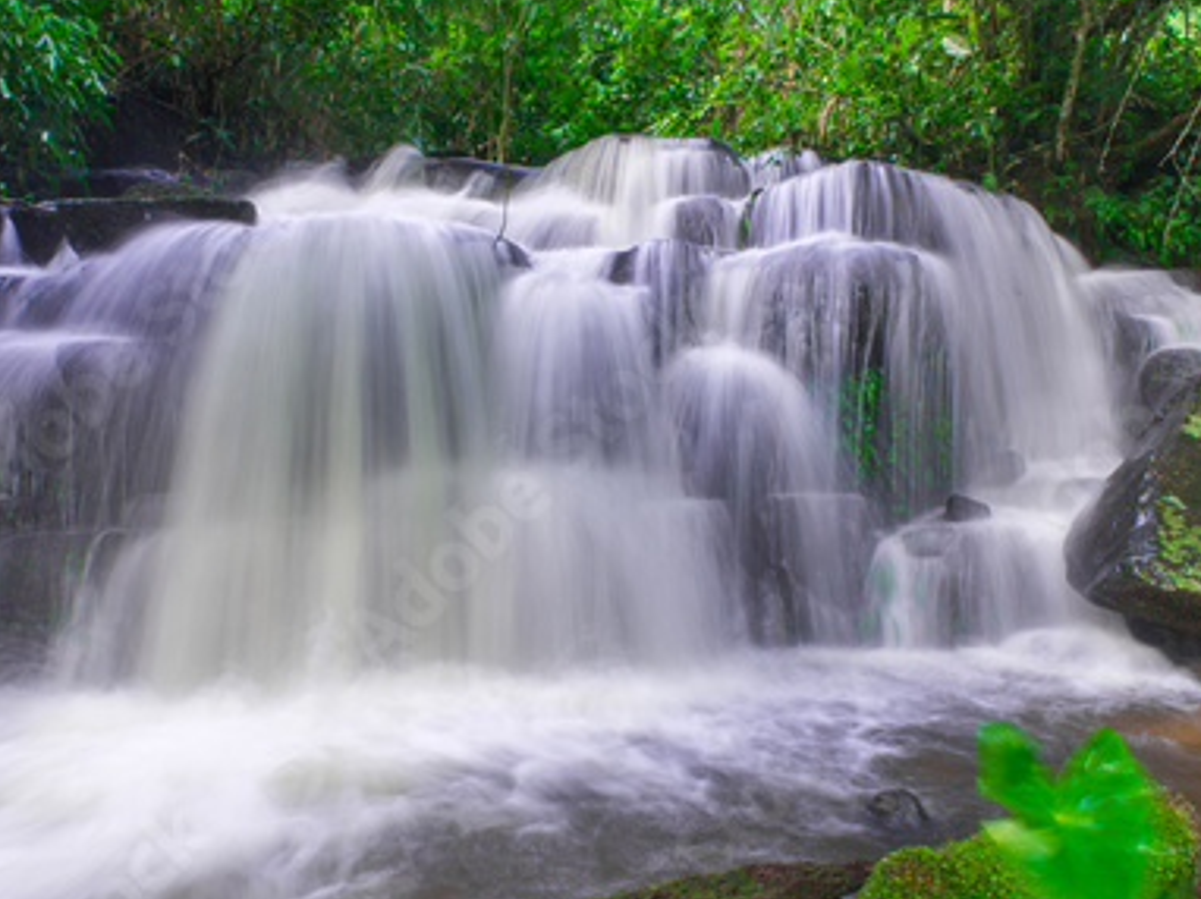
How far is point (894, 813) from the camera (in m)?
2.69
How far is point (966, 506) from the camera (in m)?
5.45
